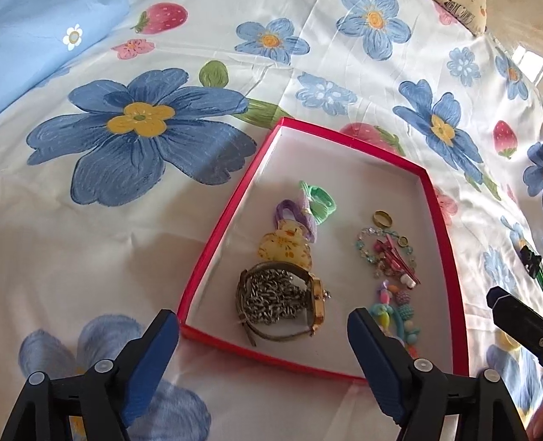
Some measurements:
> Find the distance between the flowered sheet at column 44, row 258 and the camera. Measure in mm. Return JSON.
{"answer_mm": 140}
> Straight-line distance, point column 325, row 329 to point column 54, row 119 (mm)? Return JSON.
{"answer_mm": 383}
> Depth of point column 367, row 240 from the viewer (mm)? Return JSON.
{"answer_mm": 241}
